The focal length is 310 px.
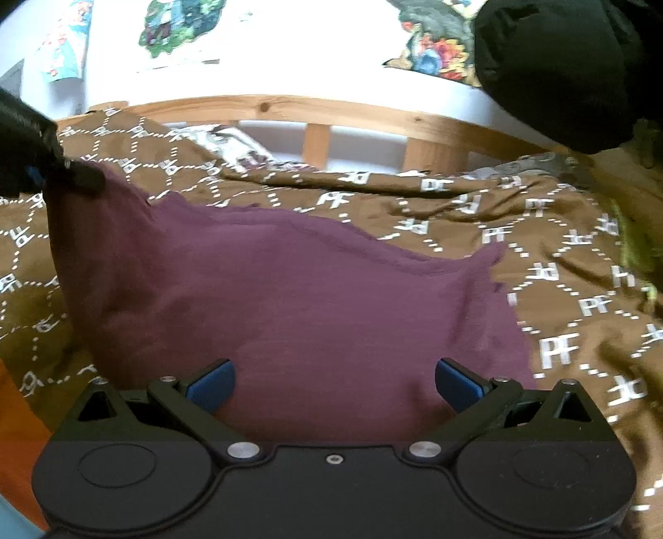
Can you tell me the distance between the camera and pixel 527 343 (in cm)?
19.8

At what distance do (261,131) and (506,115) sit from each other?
0.504m

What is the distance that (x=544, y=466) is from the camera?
43 mm

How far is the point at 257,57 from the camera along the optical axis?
50.2cm

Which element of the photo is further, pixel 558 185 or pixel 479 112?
pixel 479 112

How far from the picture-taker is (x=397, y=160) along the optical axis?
0.555 m

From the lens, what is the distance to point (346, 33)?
0.465 m

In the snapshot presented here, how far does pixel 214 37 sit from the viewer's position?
1.560 feet

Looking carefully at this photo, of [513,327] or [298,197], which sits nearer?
[513,327]

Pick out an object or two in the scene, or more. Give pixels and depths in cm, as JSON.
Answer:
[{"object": "white wall", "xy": [270, 49], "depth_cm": 49.3}, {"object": "curved pale wooden bed rail", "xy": [290, 109], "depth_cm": 50.1}, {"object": "dark black mass", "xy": [559, 71], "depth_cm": 20.8}, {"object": "brown bedspread", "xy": [455, 214], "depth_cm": 33.7}]

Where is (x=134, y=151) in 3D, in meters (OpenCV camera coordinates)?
(-0.323, -0.217, 0.389)

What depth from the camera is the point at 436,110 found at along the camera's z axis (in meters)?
0.522

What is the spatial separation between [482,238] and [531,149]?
0.340 metres

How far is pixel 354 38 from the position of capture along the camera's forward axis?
0.470 meters

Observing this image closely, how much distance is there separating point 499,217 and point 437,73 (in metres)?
0.376

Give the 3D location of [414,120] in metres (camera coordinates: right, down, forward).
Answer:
(0.141, -0.295, 0.485)

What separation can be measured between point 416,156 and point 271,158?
0.273 metres

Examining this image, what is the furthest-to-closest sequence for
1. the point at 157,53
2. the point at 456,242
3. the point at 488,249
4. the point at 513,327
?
the point at 157,53
the point at 456,242
the point at 488,249
the point at 513,327
